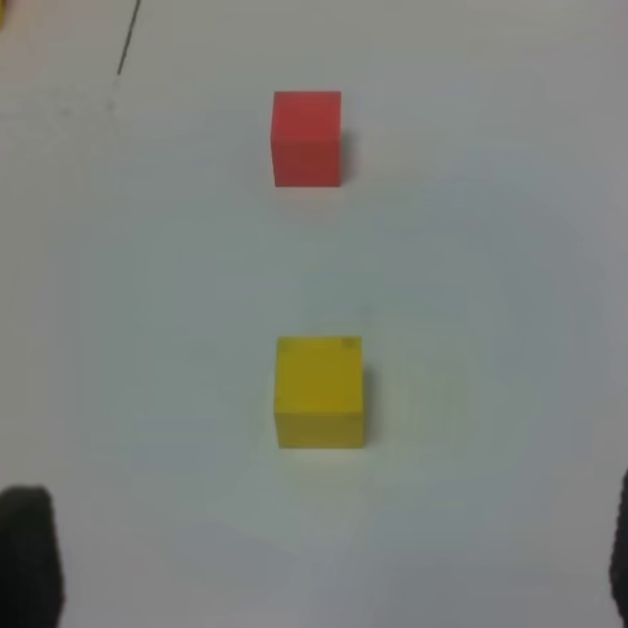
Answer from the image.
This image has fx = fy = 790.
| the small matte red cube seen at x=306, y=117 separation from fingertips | 14 inches |
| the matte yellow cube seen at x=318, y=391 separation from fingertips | 9 inches |
